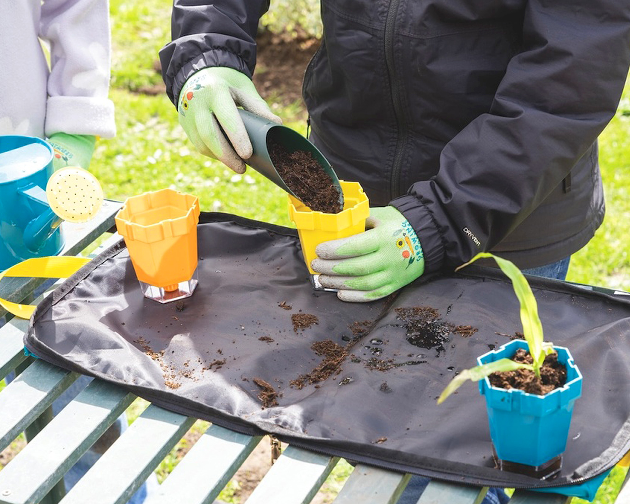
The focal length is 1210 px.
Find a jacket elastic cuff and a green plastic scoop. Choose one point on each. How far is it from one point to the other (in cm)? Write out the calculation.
Jacket elastic cuff: pixel (205, 63), depth ≈ 135.0 cm
Green plastic scoop: pixel (284, 139), depth ≈ 128.2 cm
Gap in the image plane ≈ 12.7 cm
Depth gap = 135.0 - 128.2 = 6.8 cm
Distance = sqrt(gap in the image plane^2 + depth gap^2) = sqrt(12.7^2 + 6.8^2) = 14.4 cm
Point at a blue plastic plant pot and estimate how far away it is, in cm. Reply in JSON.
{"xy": [529, 412], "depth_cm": 95.7}
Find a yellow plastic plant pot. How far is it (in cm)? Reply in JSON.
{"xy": [162, 242], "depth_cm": 118.6}
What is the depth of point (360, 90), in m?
1.320
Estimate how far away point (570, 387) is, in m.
0.959
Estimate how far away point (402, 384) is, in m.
1.096
